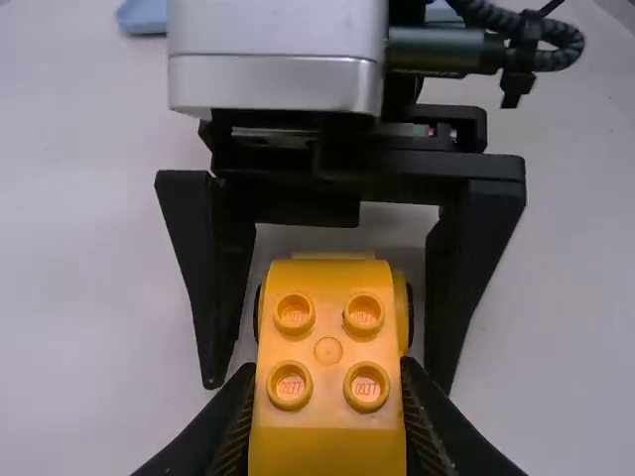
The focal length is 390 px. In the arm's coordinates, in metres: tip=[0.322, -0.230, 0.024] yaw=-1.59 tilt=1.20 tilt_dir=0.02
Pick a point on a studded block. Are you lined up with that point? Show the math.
Studded block: at (328, 347)
Spot straight below the gripper: (328, 382)
Error right in the image ≈ 0.001 m
Error up in the image ≈ 0.003 m
Image right, in the arm's axes = (cos(yaw), sin(yaw)) = (cos(-1.59), sin(-1.59)) = (-0.019, -1.000)
Image up, in the arm's axes = (-sin(yaw), cos(yaw)) = (1.000, -0.019)
Move = error right × image right + error up × image up = 0.001 × (-0.019, -1.000) + 0.003 × (1.000, -0.019) = (0.003, -0.001) m
New position = tip + move = (0.322, -0.230) + (0.003, -0.001) = (0.325, -0.231) m
Length of the move = √(0.003² + (-0.001)²) = 0.003 m
Lined up (within 0.02 m)? 0.003 < 0.02, so yes
